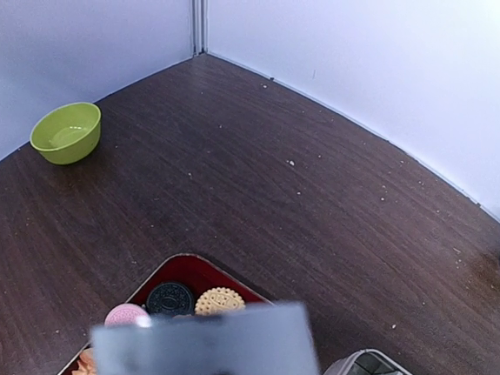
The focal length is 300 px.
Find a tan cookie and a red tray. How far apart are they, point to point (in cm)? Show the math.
Tan cookie: pixel (219, 299), depth ≈ 26.9 cm
Red tray: pixel (190, 270), depth ≈ 29.2 cm
Offset across the image ≈ 3.8 cm
Depth offset = 29.2 - 26.9 = 2.3 cm
Distance = sqrt(offset across the image^2 + depth offset^2) = sqrt(3.8^2 + 2.3^2) = 4.4 cm
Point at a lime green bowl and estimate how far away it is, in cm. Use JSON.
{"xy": [65, 137], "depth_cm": 40.6}
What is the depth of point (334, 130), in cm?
46.2
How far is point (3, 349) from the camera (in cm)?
22.3
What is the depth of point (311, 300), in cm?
28.6
